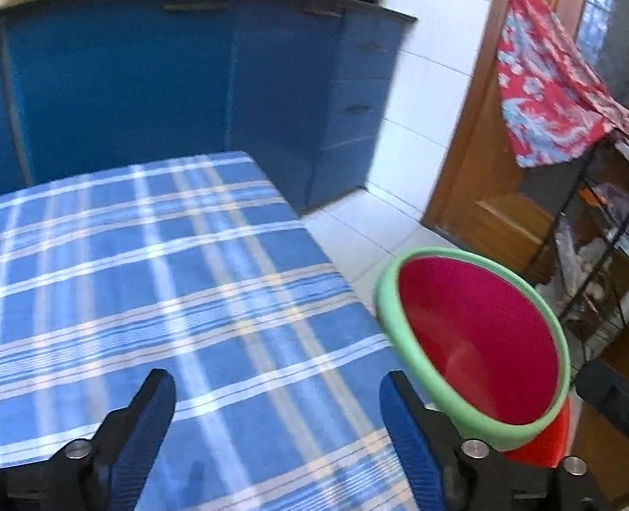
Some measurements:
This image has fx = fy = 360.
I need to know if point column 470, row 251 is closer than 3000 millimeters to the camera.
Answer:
yep
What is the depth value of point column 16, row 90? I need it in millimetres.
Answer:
394 millimeters
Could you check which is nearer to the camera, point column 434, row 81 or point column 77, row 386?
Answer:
point column 77, row 386
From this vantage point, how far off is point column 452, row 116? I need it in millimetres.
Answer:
1216 millimeters
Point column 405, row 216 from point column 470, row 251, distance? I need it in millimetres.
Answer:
311 millimeters
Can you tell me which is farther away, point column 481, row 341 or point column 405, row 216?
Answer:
point column 405, row 216
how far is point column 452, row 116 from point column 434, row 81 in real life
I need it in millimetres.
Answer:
147 millimeters
